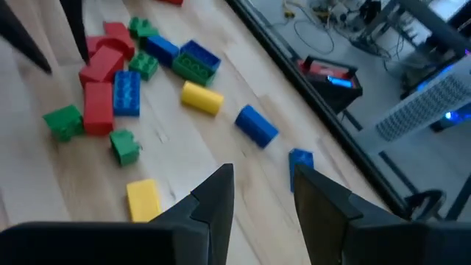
- the yellow block at (203, 99)_width: 3.1 cm
- grip width for the long blue brick at (252, 124): 3.7 cm
- the long blue brick at (252, 124) end-to-end length: 6.2 cm
